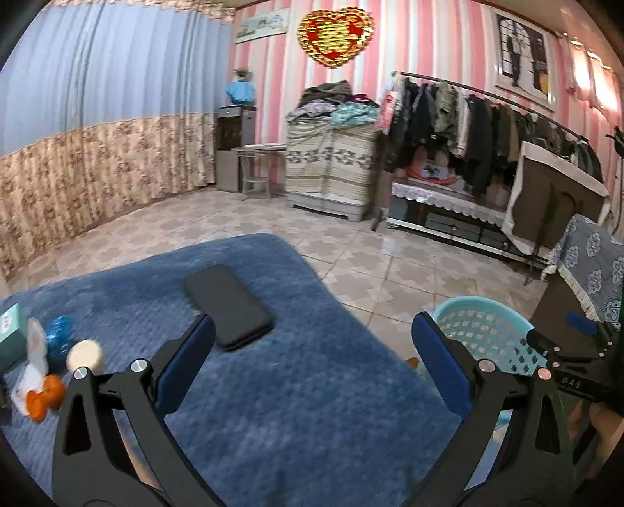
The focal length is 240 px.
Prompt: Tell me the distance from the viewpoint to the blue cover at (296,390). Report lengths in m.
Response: Close to 0.21 m.

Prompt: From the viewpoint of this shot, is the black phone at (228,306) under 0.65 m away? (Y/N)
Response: Y

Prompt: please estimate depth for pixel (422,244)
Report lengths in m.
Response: The camera is 1.76 m from pixel (422,244).

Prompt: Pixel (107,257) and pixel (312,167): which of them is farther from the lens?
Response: That's pixel (312,167).

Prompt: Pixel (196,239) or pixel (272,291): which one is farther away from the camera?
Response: It would be pixel (196,239).

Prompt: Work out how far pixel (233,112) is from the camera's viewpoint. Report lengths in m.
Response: Estimated at 2.30 m.

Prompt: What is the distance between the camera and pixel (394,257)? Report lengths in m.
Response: I'd say 1.53 m.

